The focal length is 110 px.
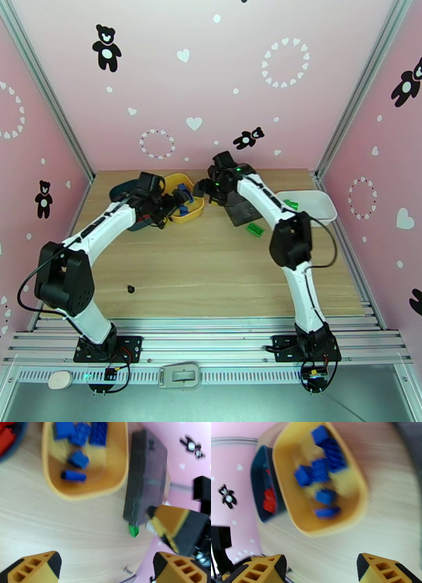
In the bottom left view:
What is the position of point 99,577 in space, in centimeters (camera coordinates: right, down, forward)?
(-2.7, 28.4, 36.2)

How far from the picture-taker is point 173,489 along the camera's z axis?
0.697 metres

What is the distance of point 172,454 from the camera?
40.3cm

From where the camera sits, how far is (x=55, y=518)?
20.6 centimetres

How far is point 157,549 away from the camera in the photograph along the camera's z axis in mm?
667

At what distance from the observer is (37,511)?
178mm

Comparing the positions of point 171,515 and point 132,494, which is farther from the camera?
point 132,494

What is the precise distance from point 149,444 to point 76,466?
8.95 inches

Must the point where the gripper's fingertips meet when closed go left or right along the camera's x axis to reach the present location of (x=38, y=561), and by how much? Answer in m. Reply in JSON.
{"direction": "left", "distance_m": 0.056}

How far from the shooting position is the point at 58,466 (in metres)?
0.183

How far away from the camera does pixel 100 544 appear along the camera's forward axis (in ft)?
1.035

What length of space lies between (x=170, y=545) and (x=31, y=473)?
0.277m

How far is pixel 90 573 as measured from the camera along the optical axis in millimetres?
319

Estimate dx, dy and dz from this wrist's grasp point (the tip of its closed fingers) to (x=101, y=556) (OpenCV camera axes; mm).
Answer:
(-19, 117, 243)

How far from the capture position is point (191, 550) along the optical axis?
0.092 metres

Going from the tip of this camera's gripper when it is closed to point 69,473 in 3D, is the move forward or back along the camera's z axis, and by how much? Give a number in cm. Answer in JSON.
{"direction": "forward", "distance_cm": 8.0}

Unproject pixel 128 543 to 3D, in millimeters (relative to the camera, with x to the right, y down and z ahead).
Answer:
(91, 156, 428)

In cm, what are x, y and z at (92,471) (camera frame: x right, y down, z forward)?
(-2.9, -7.3, 23.5)

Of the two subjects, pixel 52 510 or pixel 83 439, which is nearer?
pixel 83 439

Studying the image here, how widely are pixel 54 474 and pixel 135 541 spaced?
0.428 meters

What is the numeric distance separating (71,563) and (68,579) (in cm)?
7.0

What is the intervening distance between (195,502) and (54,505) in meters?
0.810

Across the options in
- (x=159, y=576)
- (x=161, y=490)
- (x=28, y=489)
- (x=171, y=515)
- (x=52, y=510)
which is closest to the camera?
(x=159, y=576)

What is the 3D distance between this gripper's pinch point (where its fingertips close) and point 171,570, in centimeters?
5.6

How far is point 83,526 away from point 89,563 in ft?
0.450

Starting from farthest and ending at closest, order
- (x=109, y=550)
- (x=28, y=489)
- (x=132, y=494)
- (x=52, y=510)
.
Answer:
(x=109, y=550) → (x=132, y=494) → (x=52, y=510) → (x=28, y=489)

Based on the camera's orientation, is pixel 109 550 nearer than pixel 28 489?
No
